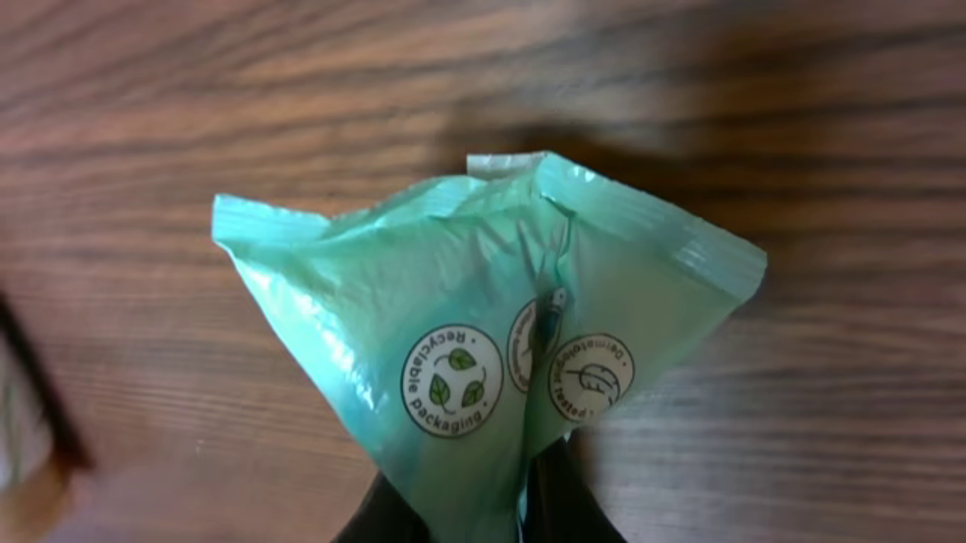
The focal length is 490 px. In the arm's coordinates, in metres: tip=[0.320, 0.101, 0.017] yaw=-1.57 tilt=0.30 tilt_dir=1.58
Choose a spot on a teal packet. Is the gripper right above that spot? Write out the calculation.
Teal packet: pixel (488, 303)
Where the gripper would land: (510, 372)
Gap right in the image ≈ 0.004 m
Gap up in the image ≈ 0.037 m
Image right, in the arm's axes = (cos(yaw), sin(yaw)) = (cos(-1.57), sin(-1.57)) = (0.001, -1.000)
Image up, in the arm's axes = (-sin(yaw), cos(yaw)) = (1.000, 0.001)
Move = gap right × image right + gap up × image up = 0.004 × (0.001, -1.000) + 0.037 × (1.000, 0.001) = (0.037, -0.004) m
New position = tip + move = (0.320, 0.101) + (0.037, -0.004) = (0.357, 0.097) m
Distance to move = √(0.037² + (-0.004)²) = 0.037 m
Lined up (within 0.02 m)? 0.037 ≥ 0.02, so no
